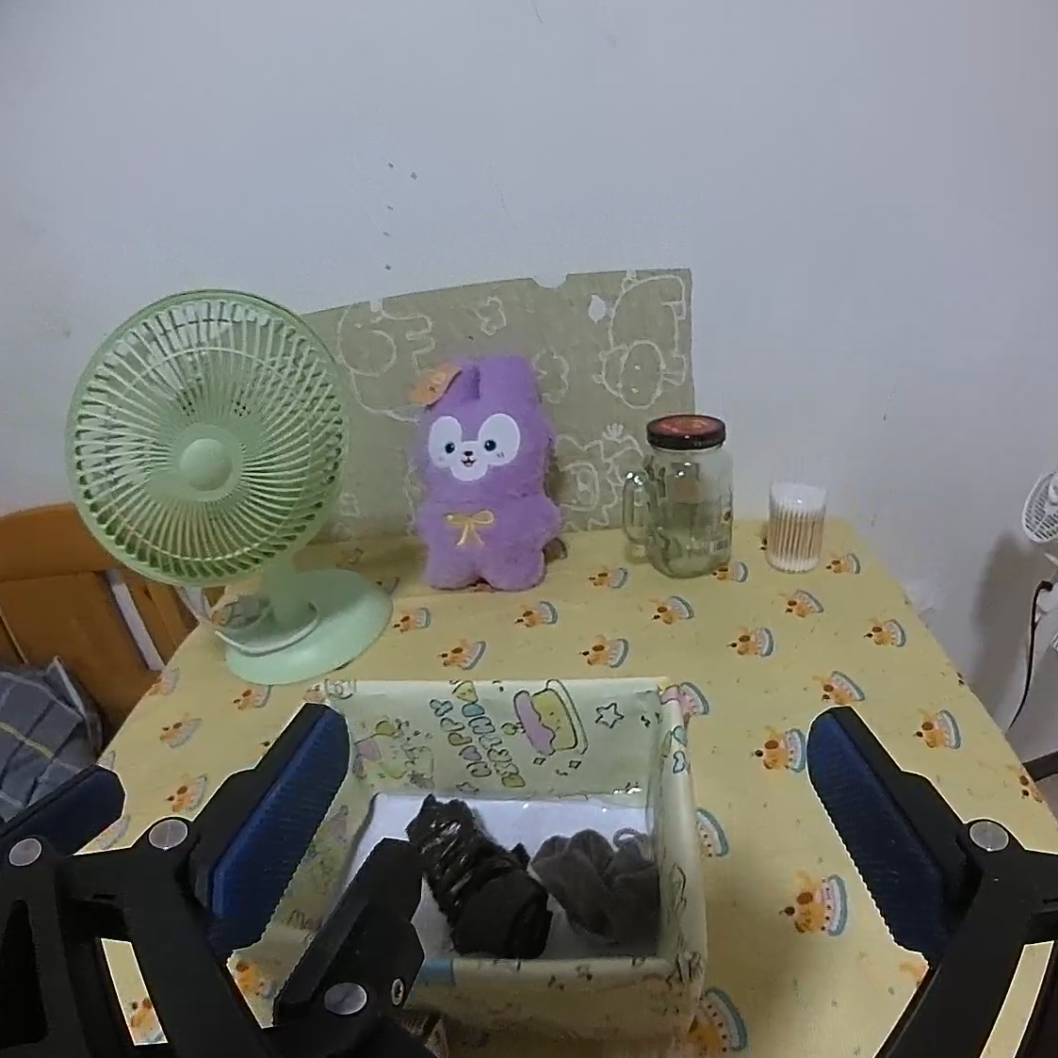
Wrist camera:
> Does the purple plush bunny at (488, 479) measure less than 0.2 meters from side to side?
yes
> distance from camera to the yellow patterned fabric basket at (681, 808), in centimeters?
The depth is 20.9 centimeters.
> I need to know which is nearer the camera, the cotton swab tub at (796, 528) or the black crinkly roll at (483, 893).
The black crinkly roll sits closer.
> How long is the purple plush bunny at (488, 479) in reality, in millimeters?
I make the purple plush bunny at (488, 479) about 224 millimeters.
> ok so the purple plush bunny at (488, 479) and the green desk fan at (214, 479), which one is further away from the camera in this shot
The purple plush bunny, it's more distant.
